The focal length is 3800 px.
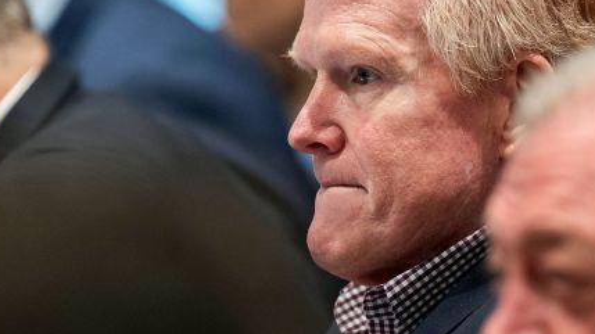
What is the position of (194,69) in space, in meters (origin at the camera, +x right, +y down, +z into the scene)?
(-0.21, -0.20, 7.67)

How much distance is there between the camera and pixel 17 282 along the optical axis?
1.95 metres

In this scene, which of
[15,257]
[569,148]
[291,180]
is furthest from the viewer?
[291,180]

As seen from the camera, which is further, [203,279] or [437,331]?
[437,331]

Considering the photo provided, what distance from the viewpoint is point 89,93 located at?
20.8 ft

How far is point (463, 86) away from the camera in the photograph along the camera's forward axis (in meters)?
4.68

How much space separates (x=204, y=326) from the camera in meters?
2.03

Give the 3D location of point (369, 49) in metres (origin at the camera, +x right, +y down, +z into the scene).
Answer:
(0.09, -0.15, 4.74)

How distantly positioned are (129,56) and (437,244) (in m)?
3.01

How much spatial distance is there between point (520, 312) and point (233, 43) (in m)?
5.50

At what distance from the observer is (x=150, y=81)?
761 centimetres

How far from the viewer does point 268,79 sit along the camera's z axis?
846cm

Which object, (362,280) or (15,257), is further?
(362,280)

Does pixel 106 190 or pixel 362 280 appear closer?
pixel 106 190

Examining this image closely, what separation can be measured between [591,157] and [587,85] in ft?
0.62

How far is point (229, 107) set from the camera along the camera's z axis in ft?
25.0

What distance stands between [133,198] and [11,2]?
13.3ft

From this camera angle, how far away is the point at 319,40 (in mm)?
4864

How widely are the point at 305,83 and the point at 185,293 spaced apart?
24.4 feet

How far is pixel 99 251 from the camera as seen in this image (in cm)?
200

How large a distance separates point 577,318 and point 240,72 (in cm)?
456

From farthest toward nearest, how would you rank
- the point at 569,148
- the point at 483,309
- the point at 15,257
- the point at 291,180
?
the point at 291,180 > the point at 483,309 > the point at 569,148 > the point at 15,257

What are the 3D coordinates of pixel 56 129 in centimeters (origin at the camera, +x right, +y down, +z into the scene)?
(-38, -6, 603)
